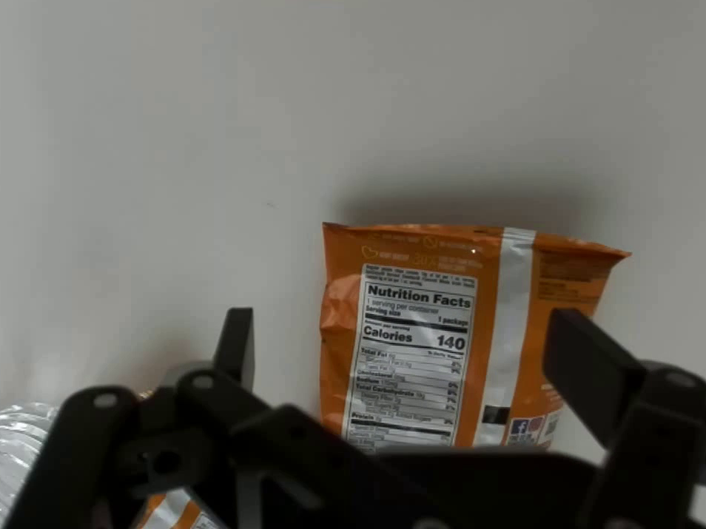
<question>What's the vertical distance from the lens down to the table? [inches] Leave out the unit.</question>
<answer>10.8</answer>
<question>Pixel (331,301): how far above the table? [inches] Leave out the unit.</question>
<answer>0.6</answer>
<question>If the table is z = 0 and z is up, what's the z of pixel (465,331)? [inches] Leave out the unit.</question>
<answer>1.1</answer>
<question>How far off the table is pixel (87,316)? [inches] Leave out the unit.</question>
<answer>0.0</answer>
